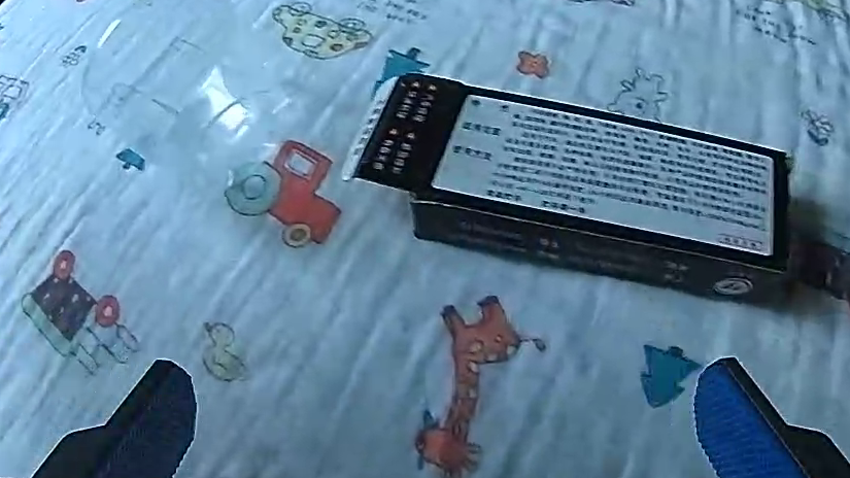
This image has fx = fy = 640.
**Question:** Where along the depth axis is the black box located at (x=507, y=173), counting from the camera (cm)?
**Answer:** Maybe 18.0 centimeters.

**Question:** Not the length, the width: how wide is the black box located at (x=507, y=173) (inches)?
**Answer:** Looks like 1.9 inches.

